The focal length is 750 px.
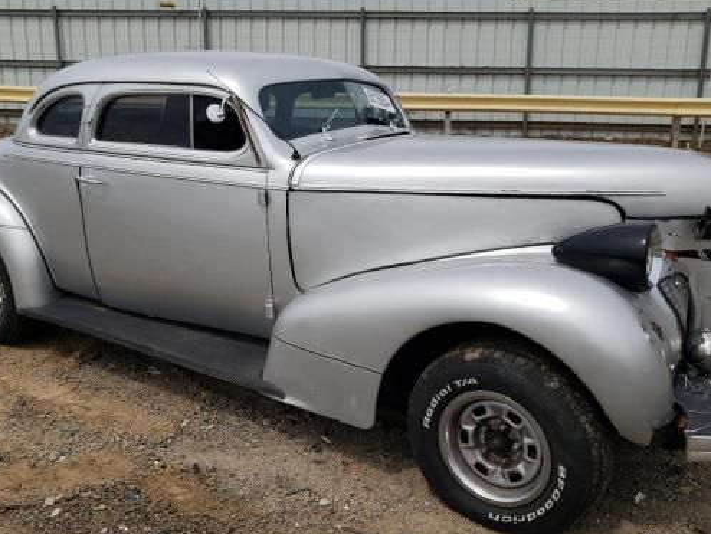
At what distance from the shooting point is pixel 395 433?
12.3 ft

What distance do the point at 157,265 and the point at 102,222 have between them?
447 millimetres

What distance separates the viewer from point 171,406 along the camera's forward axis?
3976mm

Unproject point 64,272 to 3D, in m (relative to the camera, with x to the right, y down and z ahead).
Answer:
(-1.74, 0.03, 4.39)

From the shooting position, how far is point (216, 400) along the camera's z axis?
4.04 m

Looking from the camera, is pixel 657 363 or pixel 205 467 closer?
pixel 657 363

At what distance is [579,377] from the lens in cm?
265

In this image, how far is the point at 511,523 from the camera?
288 cm

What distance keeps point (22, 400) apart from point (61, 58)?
1317 centimetres

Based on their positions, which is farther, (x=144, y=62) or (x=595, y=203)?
(x=144, y=62)

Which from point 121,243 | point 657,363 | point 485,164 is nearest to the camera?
point 657,363

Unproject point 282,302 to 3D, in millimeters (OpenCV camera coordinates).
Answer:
(-349, 172, 3570)

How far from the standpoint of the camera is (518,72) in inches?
565

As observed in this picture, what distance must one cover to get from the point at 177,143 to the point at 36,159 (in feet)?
3.63

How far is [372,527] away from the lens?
9.82 feet

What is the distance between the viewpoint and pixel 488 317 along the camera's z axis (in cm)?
275

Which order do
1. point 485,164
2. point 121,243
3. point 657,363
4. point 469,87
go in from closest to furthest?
point 657,363
point 485,164
point 121,243
point 469,87

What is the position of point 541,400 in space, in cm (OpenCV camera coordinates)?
(67, 48, 269)

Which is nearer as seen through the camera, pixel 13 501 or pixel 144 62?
pixel 13 501

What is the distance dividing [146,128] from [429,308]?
199cm

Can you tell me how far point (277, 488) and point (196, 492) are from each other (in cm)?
35

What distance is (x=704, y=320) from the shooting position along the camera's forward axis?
3288 mm

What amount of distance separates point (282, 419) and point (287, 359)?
680 millimetres
